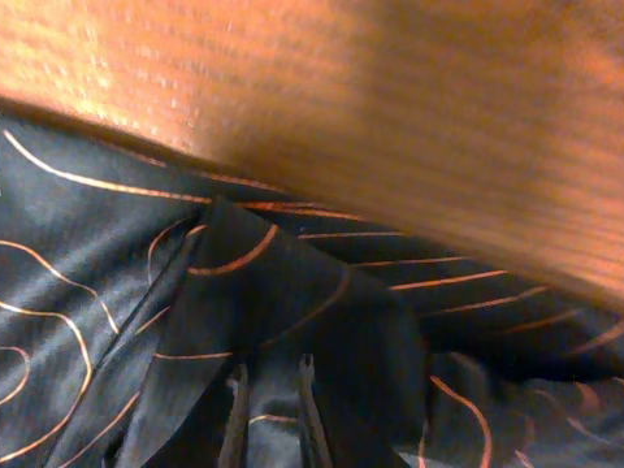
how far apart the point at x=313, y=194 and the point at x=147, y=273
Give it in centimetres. 4.5 centimeters
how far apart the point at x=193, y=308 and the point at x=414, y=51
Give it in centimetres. 8.1 centimeters
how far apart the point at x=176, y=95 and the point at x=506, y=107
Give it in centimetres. 8.1 centimeters
